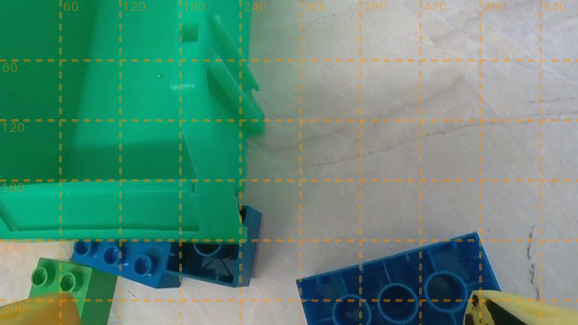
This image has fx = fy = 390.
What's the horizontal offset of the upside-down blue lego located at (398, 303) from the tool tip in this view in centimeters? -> 4.4 cm right
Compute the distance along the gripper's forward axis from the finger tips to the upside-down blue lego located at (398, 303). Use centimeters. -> 3.1 cm
